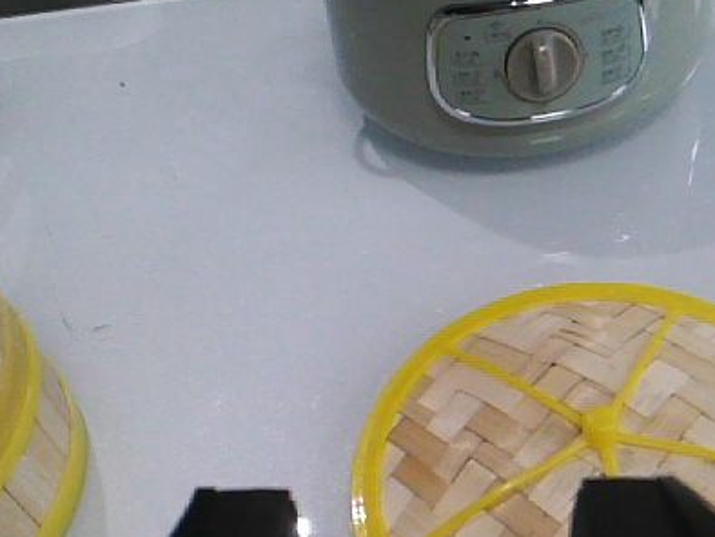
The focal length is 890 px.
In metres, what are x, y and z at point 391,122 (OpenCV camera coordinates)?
(0.021, -0.090, 0.558)

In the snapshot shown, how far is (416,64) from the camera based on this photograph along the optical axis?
50.7 centimetres

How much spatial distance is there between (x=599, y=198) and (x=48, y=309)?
1.094ft

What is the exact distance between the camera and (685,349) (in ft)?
1.317

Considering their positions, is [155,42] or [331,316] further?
[155,42]

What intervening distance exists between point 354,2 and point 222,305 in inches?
7.41

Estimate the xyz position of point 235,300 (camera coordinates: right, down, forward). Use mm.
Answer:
(-70, 18, 520)

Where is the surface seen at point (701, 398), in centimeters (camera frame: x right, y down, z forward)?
(14.8, 5.6, 37.5)

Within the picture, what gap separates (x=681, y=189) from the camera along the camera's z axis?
20.41 inches

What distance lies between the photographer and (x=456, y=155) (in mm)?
580

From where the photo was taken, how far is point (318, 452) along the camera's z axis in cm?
43.3

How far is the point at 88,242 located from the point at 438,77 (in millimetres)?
248

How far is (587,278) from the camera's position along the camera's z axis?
48.3 cm

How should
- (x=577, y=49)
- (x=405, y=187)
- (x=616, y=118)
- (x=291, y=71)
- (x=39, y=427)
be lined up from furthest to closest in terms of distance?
(x=291, y=71), (x=405, y=187), (x=616, y=118), (x=577, y=49), (x=39, y=427)

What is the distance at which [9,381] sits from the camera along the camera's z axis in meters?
0.396

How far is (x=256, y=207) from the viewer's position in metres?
0.578

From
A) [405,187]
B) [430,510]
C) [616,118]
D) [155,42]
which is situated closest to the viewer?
[430,510]

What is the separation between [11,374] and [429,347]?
0.190 m

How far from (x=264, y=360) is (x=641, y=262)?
8.38 inches

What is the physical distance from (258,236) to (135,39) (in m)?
0.293

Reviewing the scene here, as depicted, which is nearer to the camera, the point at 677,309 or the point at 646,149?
the point at 677,309

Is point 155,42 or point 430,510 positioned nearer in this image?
point 430,510

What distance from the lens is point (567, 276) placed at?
48.7cm
